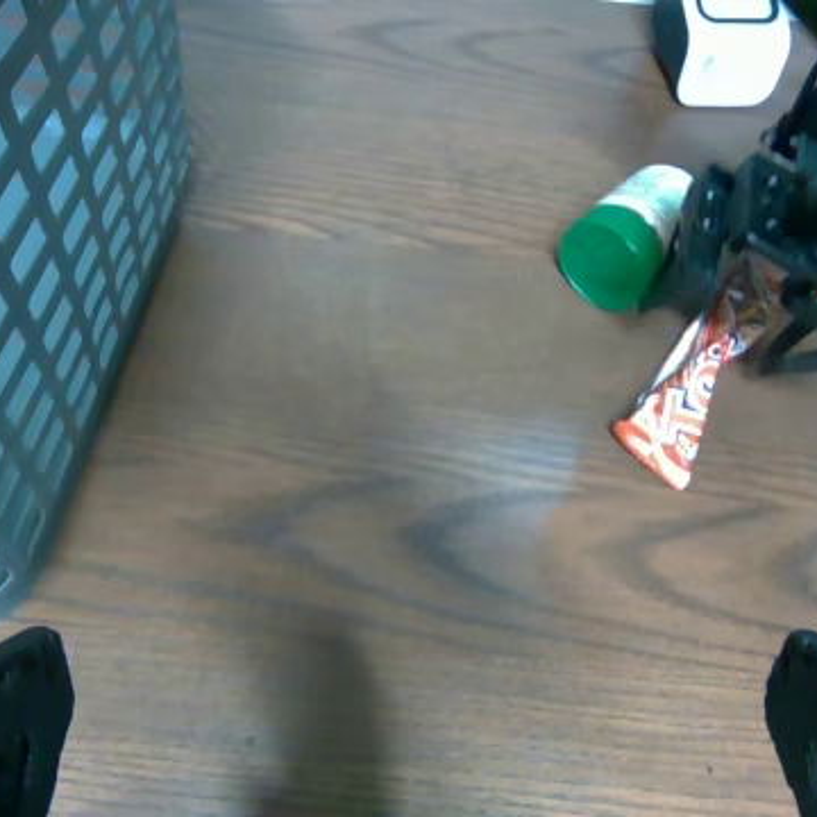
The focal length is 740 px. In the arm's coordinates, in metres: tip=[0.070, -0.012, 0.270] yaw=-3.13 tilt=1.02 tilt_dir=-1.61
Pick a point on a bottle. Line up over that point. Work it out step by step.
Bottle: pixel (618, 239)
Spot straight below the gripper: below the picture
Offset right in the picture ≈ 0.145 m
Offset up in the picture ≈ 0.306 m
Picture right, in the arm's axes = (cos(yaw), sin(yaw)) = (cos(-3.13), sin(-3.13)) = (-1.000, -0.012)
Picture up, in the arm's axes = (-sin(yaw), cos(yaw)) = (0.012, -1.000)
Move = offset right * picture right + offset up * picture up = 0.145 * (-1.000, -0.012) + 0.306 * (0.012, -1.000) = (-0.141, -0.308) m
Target = tip + move = (0.070, -0.012) + (-0.141, -0.308) = (-0.071, -0.320) m
Length of the move = sqrt((-0.141)^2 + (-0.308)^2) = 0.339 m
Already lined up (within 0.02 m)? 0.339 >= 0.02, so no
